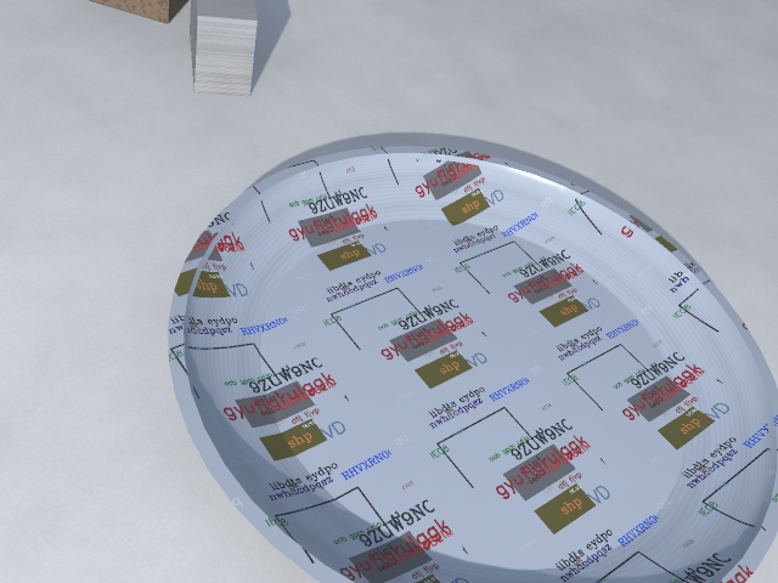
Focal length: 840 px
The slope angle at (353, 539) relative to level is 24°.
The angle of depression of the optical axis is 45°.
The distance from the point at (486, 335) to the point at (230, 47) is 14.9 cm.
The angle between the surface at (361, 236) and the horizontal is 0°.
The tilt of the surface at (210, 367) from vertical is 61°.
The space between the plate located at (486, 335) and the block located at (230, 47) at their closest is 6.0 cm.
